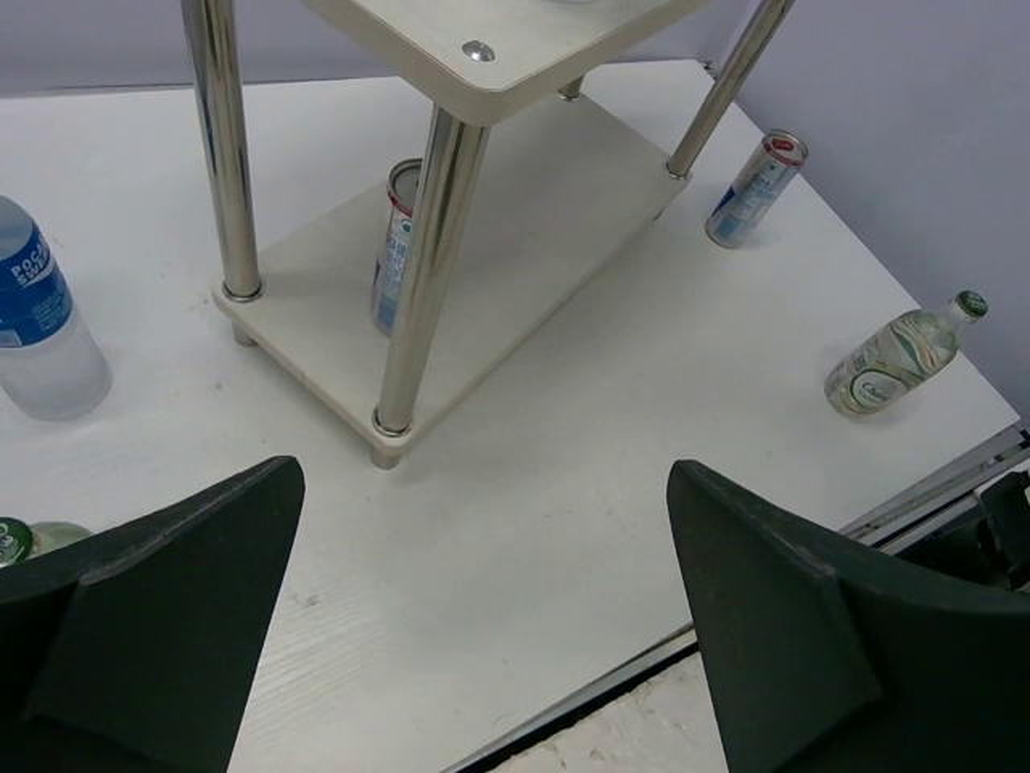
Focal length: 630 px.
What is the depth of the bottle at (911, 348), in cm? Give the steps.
Real size ≈ 16.6 cm
Edges: (831, 403), (983, 301)
Apparent size = √((983 − 831)² + (403 − 301)²) = 183 px
Depth = focal length × real size ÷ apparent size = 630 × 16.6 ÷ 183 = 57.1 cm
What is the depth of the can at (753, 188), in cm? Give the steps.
Real size ≈ 4.8 cm
Edges: (737, 177), (773, 202)
Apparent size = √((773 − 737)² + (202 − 177)²) = 44 px
Depth = focal length × real size ÷ apparent size = 630 × 4.8 ÷ 44 = 68.7 cm
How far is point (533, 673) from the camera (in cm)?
45.3
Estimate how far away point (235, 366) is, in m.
0.517
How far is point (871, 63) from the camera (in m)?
0.805
